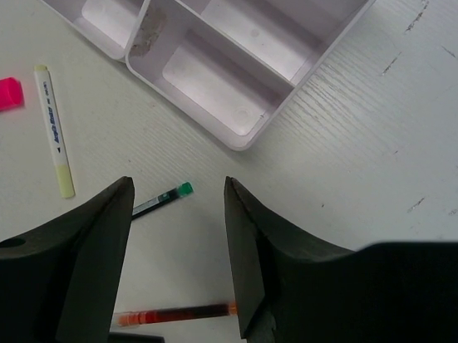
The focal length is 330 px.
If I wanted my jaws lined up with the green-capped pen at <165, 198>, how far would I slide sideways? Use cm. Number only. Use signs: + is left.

1.6

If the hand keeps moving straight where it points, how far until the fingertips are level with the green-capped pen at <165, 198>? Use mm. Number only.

60

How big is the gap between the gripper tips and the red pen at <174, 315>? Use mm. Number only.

187

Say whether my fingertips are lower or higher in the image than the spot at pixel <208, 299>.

higher

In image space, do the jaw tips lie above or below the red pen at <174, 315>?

above

